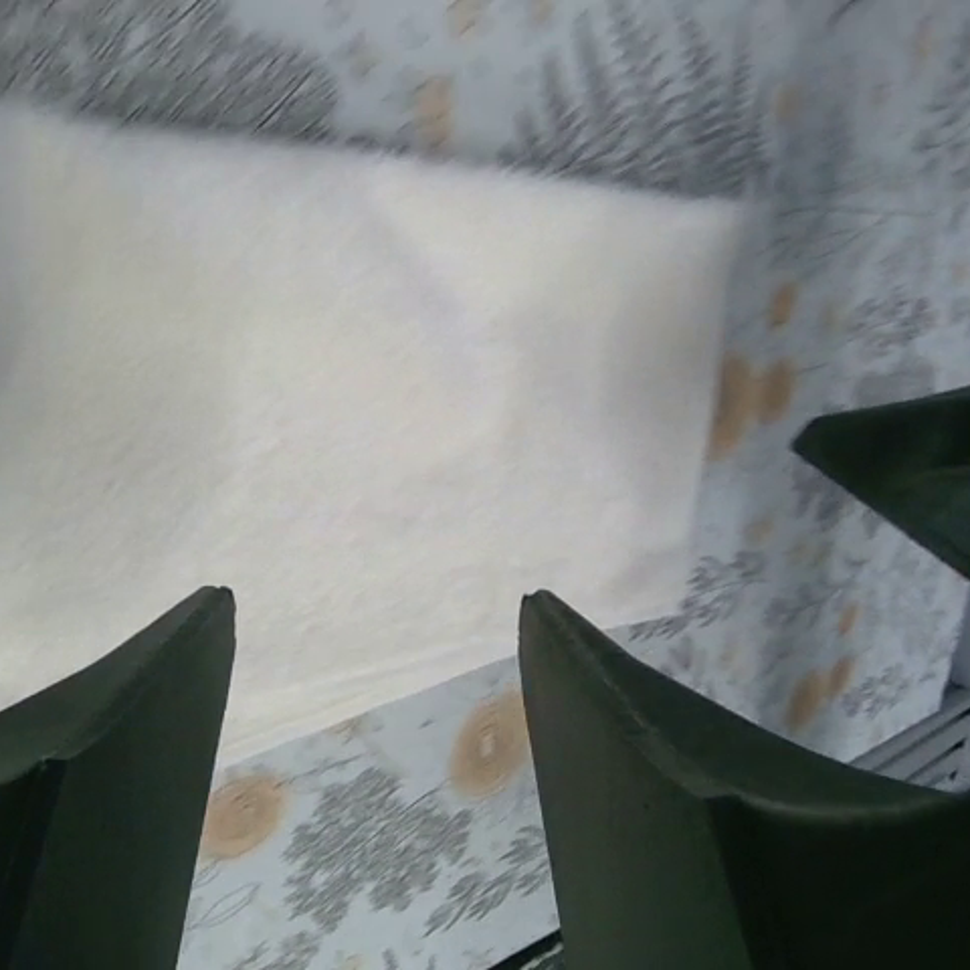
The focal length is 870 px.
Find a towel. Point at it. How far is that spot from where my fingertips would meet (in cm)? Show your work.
Where the fingertips would meet: at (375, 609), depth ≈ 14.9 cm
Towel: at (306, 374), depth ≈ 22.9 cm
Ahead = object depth - fingertip depth = 22.9 - 14.9 = 8.0 cm
Right of the fingertips ≈ -2.0 cm
Down from the fingertips ≈ -5.1 cm
Total distance = √(ahead² + right² + down²) = √(8.0² + (-2.0)² + (-5.1)²) = 9.7 cm
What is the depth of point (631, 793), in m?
0.082
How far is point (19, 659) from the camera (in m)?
0.206
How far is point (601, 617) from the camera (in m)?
0.337
